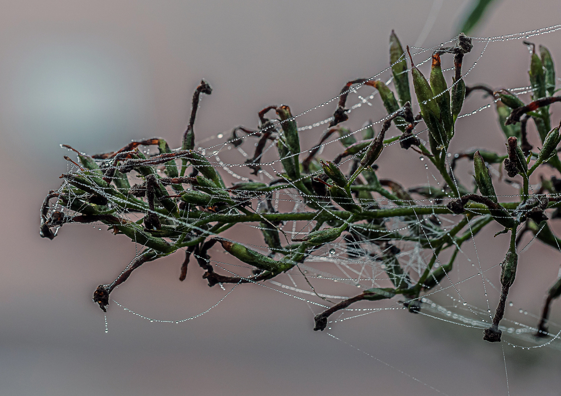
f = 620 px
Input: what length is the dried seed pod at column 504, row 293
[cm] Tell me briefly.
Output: My estimate is 1.9 centimetres.
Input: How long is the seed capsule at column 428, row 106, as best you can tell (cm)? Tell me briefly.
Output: It measures roughly 1.9 centimetres.
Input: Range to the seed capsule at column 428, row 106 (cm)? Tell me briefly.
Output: I'd estimate 11.3 centimetres.
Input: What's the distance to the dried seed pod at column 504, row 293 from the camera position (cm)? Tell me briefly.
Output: It's about 10.6 centimetres away.
